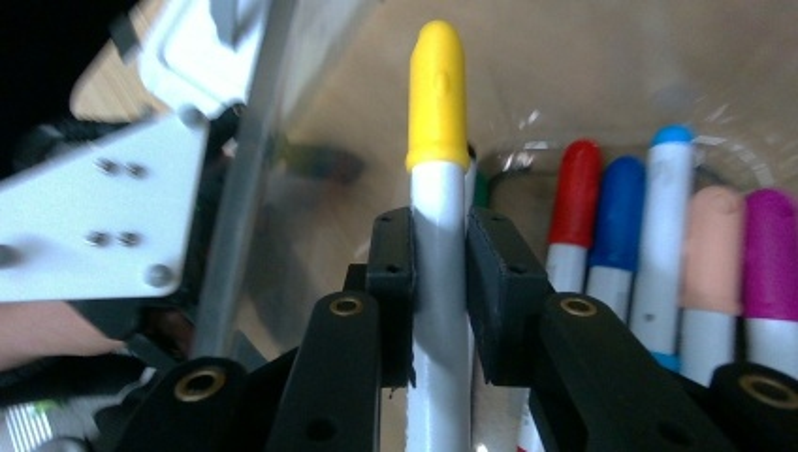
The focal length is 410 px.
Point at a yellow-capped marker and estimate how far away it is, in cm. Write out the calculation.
Position in the image: (437, 98)
Edge pixels: (409, 96), (465, 94)
Span in the image = √((465 − 409)² + (96 − 94)²) = 56 px
Physical span ≈ 1.6 cm
Depth = focal length × physical span / span in the image = 410 × 1.6 / 56 = 11.7 cm
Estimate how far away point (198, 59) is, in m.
0.307
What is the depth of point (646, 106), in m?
0.185
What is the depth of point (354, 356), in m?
0.061
